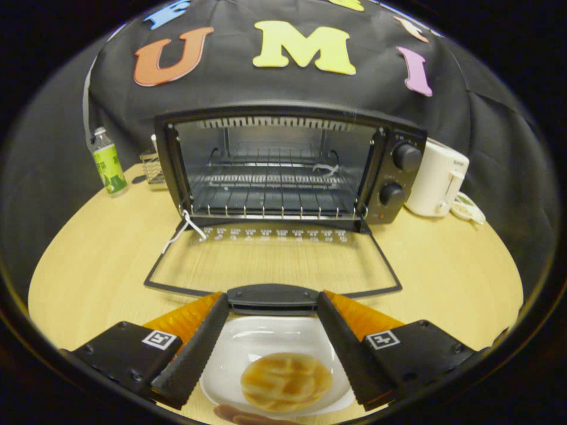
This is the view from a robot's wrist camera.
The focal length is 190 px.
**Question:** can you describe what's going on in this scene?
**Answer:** a gripper is holding or hovering over a white dish with something brown and yellowish on it, in front of an open black toaster oven on a light wooden table. there's a bottle with a green label on the left and a white appliance on the right. behind it all is a dark cloth with colorful letters on it.

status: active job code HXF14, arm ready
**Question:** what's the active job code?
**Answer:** the active job code is HXF14.

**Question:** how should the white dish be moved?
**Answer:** keep it level and go slowly

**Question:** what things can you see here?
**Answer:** toaster oven, white dish, bottle, white appliance, colorful letters, table, gripper

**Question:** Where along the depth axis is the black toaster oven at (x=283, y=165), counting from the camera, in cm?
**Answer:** Somewhere near 38.0 centimeters.

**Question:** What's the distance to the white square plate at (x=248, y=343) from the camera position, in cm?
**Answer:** Looks like 13.1 centimeters.

